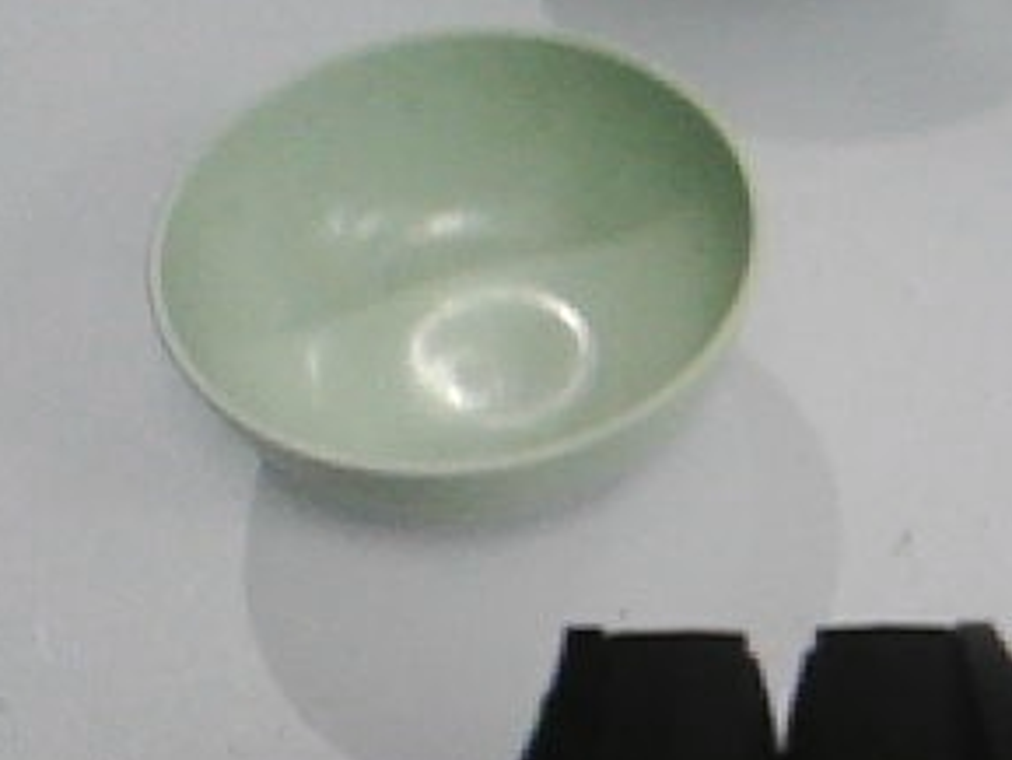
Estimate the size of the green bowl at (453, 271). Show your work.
Actual size: about 13.4 cm
Opposite edges: (152, 273), (747, 273)
Size in the image = 747 - 152 = 595 px
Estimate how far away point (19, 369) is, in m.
0.431
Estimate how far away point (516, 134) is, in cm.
45.5
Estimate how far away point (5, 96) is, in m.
0.492
